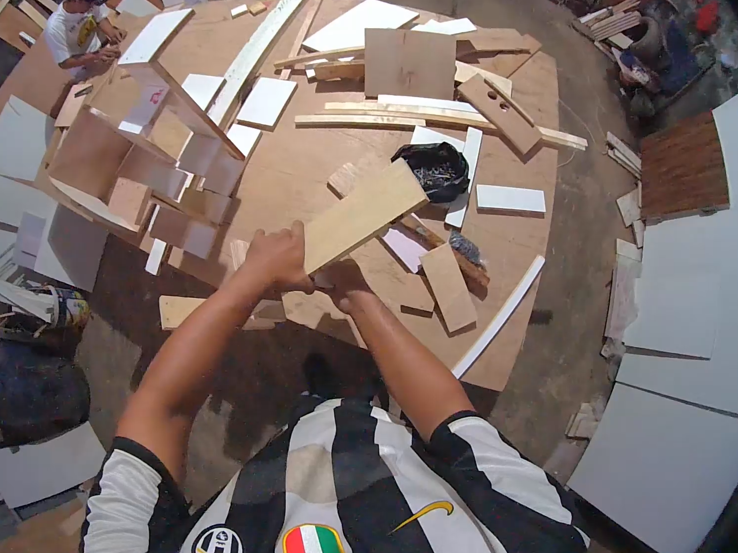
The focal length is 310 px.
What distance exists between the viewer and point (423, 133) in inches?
30.11

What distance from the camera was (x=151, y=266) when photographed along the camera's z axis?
2.448 feet

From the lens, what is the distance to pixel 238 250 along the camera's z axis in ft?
1.592

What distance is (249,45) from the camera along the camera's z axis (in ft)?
2.638

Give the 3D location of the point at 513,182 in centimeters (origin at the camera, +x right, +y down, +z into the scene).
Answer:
(41.1, -25.5, 75.6)

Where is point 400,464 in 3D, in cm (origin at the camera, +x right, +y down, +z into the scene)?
(4.7, 24.3, 33.9)

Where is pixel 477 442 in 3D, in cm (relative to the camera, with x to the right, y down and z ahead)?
(13.1, 19.4, 30.4)

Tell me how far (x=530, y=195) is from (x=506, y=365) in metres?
0.477

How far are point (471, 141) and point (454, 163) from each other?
0.364ft

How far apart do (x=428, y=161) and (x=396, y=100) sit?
0.742 feet

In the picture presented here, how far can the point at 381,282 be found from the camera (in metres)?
0.770

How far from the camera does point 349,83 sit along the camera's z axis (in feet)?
2.616

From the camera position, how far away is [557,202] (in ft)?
4.393

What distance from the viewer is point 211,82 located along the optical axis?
1.734 ft

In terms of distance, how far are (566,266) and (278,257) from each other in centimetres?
148.1

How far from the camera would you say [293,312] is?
75.1 centimetres

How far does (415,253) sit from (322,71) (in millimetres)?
613
